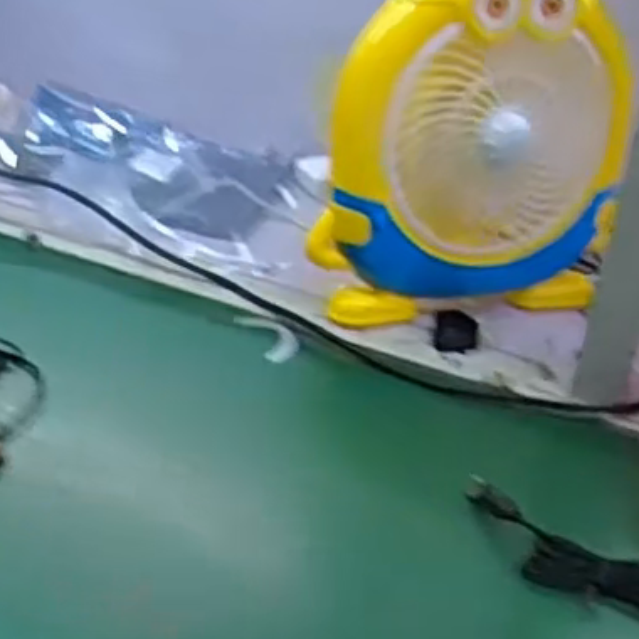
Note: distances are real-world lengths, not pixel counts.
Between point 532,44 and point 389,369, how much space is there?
26.1 cm

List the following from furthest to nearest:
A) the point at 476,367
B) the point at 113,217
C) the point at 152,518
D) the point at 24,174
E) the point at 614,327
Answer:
the point at 24,174 → the point at 113,217 → the point at 476,367 → the point at 614,327 → the point at 152,518

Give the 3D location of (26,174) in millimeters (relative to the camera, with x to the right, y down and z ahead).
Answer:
(-283, -140, 965)

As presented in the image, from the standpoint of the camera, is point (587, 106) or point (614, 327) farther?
point (587, 106)

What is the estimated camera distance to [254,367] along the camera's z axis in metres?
0.73

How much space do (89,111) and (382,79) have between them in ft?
1.43

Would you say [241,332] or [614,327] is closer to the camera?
[614,327]

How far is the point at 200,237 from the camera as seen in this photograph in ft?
2.90

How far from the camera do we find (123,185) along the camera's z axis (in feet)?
2.99

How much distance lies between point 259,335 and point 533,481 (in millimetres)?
228

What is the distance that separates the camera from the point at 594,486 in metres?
0.69

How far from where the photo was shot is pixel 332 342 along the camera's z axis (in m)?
0.76

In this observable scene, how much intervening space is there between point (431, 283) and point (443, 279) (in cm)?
1.0

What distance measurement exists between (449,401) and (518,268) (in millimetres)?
153

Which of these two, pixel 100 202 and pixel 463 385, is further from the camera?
pixel 100 202

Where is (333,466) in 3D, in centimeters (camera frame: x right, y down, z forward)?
(1.0, 10.4, 69.8)

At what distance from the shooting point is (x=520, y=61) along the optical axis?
0.76m

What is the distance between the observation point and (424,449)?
696 millimetres

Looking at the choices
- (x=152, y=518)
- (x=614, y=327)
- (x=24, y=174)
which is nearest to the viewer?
(x=152, y=518)

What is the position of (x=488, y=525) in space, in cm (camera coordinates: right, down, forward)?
(10.5, 12.8, 61.6)

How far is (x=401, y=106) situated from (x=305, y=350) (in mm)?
189

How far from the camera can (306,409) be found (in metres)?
0.71

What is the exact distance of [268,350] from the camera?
74.4 cm
